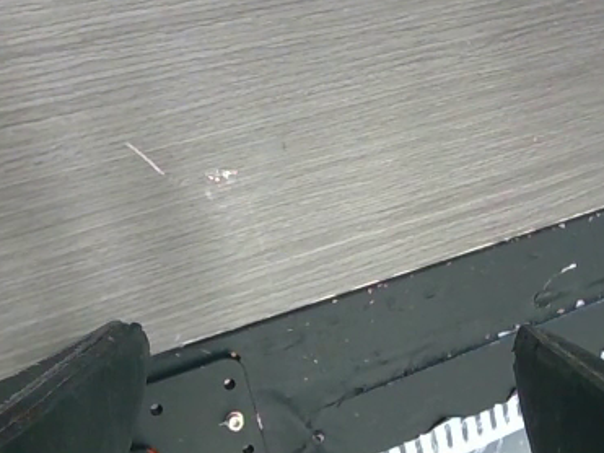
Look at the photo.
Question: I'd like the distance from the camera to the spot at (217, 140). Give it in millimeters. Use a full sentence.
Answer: The depth of the spot at (217, 140) is 345 millimeters.

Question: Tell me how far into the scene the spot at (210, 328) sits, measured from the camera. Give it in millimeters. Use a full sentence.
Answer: The spot at (210, 328) appears at a camera distance of 351 millimeters.

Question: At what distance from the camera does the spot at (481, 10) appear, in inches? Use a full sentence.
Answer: Seen from the camera, the spot at (481, 10) lies at a depth of 15.2 inches.

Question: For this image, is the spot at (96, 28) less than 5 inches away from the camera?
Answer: No.

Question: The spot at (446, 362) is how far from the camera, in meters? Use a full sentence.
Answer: The z-distance from the camera to the spot at (446, 362) is 0.395 meters.

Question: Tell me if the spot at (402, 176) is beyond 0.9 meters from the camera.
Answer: No.

